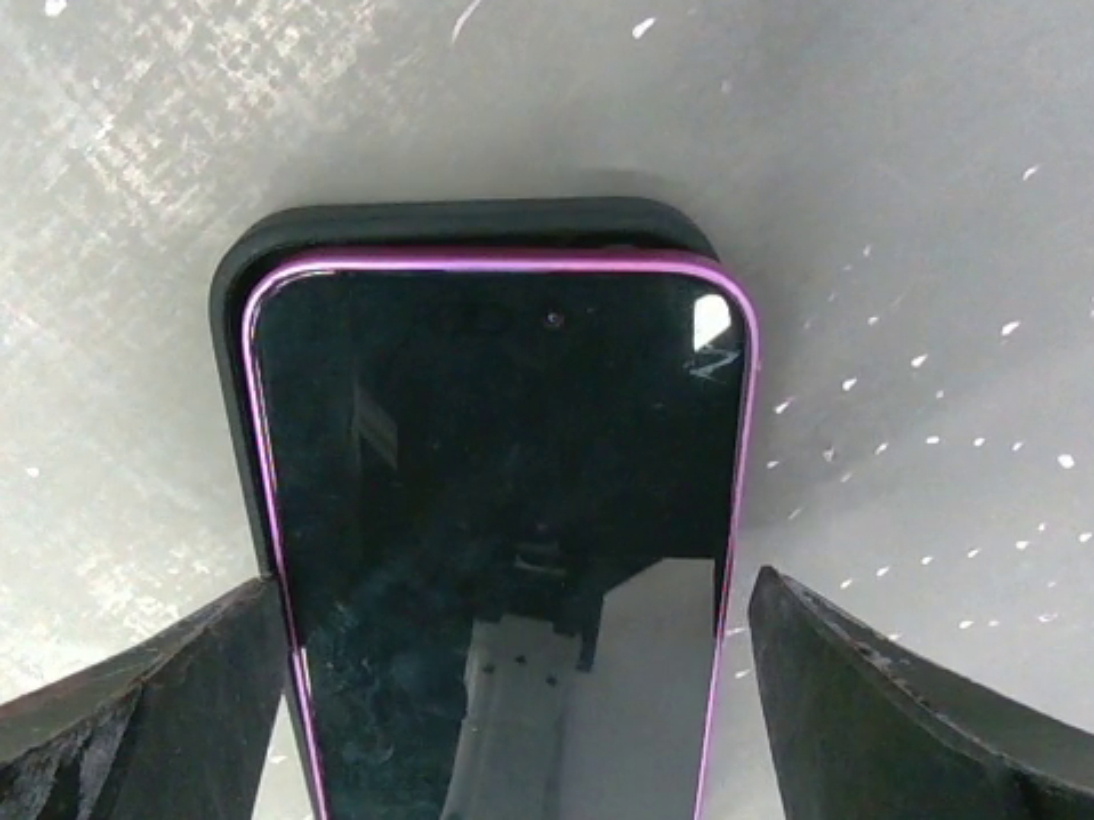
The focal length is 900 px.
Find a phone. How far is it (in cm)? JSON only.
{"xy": [494, 439], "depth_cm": 13.1}
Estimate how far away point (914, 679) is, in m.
0.099
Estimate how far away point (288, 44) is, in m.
0.120
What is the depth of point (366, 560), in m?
0.140
